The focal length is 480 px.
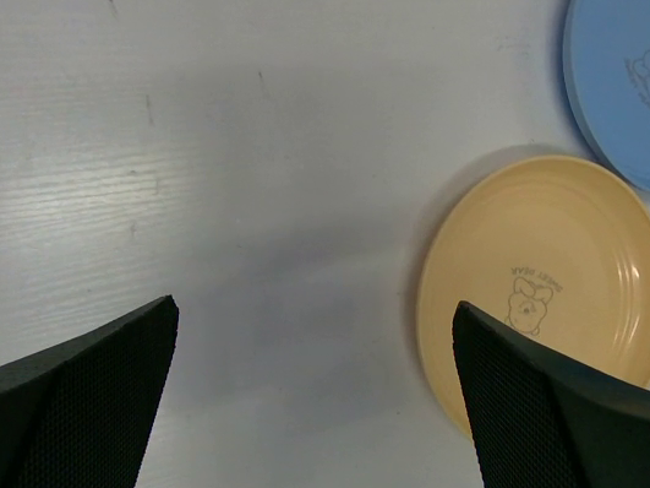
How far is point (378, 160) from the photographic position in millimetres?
291

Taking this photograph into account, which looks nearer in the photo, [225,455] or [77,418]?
[77,418]

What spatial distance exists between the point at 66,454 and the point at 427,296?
23.1 centimetres

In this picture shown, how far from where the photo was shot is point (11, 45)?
0.790 ft

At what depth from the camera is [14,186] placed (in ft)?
0.80

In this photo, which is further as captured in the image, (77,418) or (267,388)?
(267,388)

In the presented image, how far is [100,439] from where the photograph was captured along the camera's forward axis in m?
0.10

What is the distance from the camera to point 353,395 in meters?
0.29

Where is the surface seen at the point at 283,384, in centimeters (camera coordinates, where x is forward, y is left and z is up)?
(28.1, 2.4, -8.3)

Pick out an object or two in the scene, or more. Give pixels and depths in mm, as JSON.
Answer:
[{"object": "yellow-orange plate", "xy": [553, 292], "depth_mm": 327}]

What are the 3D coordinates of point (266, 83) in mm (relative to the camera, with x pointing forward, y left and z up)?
(272, 33, 90)

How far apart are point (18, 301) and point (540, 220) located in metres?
0.32

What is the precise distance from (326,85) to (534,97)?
0.15 m

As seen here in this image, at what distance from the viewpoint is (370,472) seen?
0.975 ft

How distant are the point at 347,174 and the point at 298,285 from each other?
2.81 inches

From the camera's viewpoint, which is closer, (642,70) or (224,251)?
(224,251)

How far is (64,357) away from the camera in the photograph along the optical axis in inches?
3.77

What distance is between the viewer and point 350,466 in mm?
293
